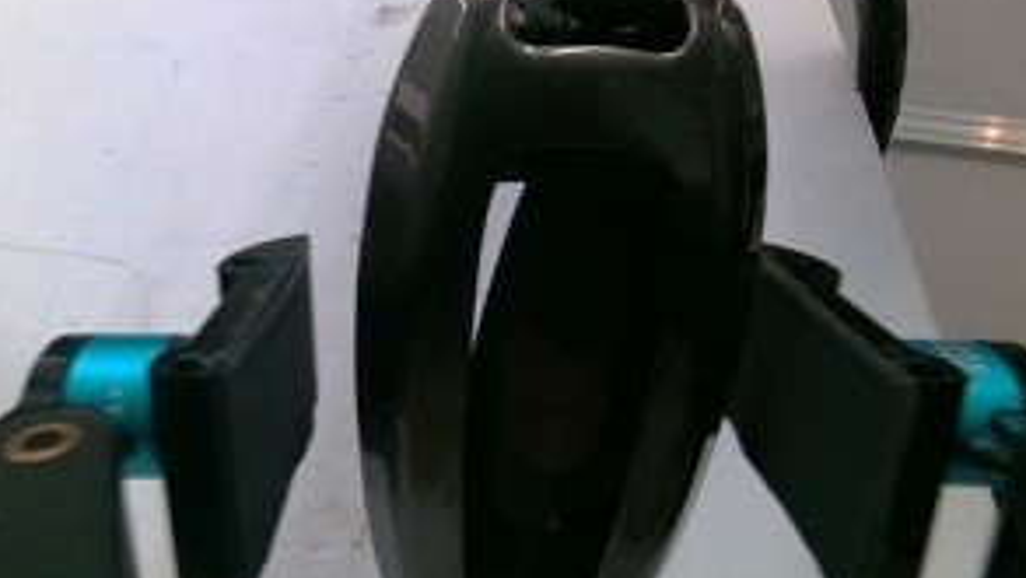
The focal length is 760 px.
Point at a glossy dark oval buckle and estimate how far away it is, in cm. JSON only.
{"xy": [541, 415], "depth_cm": 8.4}
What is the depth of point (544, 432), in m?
0.085
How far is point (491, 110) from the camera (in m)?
0.071
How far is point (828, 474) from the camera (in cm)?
7.4
